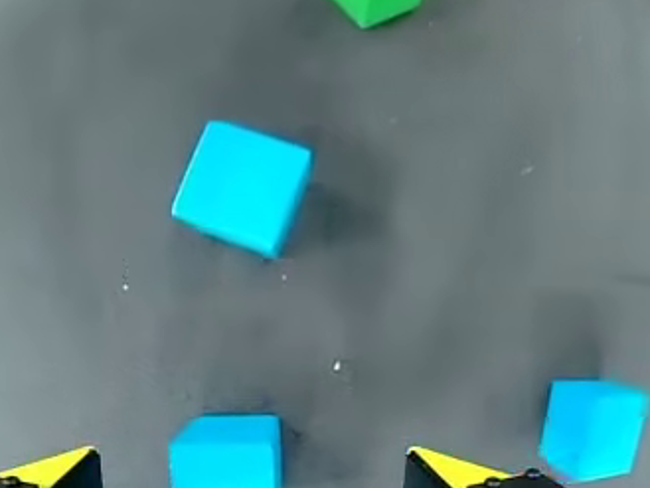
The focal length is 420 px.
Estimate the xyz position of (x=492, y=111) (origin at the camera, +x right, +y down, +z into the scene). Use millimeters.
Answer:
(63, -50, 142)

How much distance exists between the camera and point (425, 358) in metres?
0.13

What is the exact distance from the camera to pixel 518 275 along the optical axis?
0.443 feet

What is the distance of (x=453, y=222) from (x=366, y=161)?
0.04m

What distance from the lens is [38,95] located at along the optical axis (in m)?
0.14

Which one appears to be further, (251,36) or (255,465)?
(251,36)

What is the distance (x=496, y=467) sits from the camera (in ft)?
0.42

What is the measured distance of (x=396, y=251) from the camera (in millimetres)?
135

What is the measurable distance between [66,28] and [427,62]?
0.492 feet

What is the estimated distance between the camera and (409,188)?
0.450 feet

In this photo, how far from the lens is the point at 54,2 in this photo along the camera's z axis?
0.466ft

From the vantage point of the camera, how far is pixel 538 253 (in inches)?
5.37

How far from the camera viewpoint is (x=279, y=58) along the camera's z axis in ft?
0.46

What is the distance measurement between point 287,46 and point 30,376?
158 mm

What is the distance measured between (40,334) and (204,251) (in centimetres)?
7.3

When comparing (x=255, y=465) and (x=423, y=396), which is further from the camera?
(x=423, y=396)

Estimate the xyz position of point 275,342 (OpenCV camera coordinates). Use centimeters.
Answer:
(-1.6, 3.1, 13.0)

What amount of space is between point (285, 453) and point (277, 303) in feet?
0.17

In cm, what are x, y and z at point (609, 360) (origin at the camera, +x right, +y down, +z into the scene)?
(11.5, 4.0, 13.3)

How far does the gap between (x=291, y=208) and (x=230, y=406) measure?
0.07 metres

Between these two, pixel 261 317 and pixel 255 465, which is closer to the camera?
pixel 255 465
